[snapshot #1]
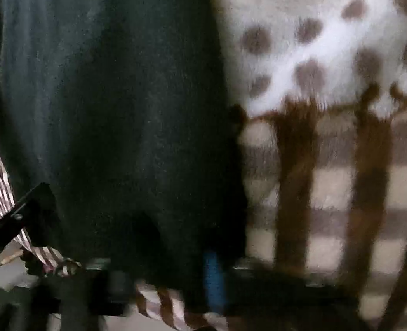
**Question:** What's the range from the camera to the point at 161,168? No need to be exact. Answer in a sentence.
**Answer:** The camera's distance to the point at 161,168 comes out to 3 in.

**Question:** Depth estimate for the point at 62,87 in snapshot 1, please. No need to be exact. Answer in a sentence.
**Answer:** Seen from the camera, the point at 62,87 in snapshot 1 lies at a depth of 4 in.

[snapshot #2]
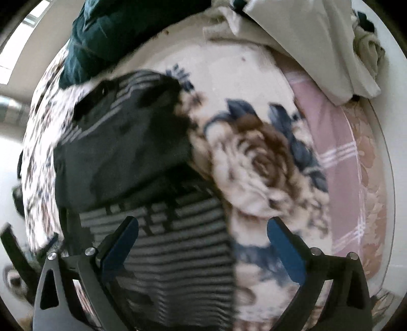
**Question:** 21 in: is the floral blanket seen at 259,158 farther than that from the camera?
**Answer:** no

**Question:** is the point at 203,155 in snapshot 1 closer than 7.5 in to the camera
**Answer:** yes

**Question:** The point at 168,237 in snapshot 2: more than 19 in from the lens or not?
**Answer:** no

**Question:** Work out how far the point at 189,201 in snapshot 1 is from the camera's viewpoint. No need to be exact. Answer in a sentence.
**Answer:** The range from the camera to the point at 189,201 in snapshot 1 is 3 in.

